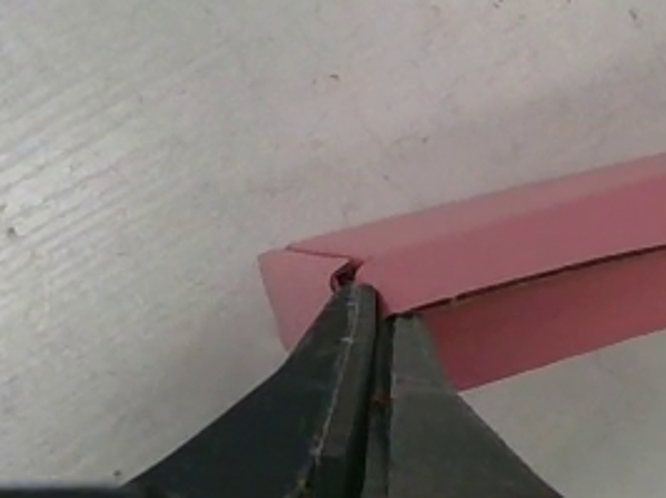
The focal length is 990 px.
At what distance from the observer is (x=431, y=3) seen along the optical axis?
245 mm

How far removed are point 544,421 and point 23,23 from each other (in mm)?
156

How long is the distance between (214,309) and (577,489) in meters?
0.102

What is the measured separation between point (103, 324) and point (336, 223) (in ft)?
0.191

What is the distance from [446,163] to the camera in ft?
0.801

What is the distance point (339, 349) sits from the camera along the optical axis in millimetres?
118

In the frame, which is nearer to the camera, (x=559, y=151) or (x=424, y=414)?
(x=424, y=414)

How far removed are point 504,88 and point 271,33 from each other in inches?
2.38

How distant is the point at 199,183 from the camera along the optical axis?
0.233 m

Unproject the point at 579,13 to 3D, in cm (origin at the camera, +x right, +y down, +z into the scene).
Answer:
(6.5, -6.2, 25.3)

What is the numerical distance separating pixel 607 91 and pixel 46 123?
0.140 meters

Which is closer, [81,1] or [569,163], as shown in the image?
[81,1]

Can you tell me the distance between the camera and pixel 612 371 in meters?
0.250

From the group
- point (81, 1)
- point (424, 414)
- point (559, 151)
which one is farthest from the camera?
point (559, 151)

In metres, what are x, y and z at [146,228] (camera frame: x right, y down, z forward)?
(-0.042, -0.005, 0.230)

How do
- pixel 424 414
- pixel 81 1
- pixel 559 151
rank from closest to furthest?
pixel 424 414 < pixel 81 1 < pixel 559 151

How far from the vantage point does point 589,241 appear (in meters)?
0.161

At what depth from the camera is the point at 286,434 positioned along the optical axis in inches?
3.63

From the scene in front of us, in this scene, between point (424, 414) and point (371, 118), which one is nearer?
point (424, 414)

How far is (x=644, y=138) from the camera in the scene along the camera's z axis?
0.254m

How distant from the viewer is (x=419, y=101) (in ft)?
0.800

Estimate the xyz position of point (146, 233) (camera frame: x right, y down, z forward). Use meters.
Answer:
(-0.042, -0.004, 0.230)

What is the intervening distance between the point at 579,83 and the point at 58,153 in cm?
13.0
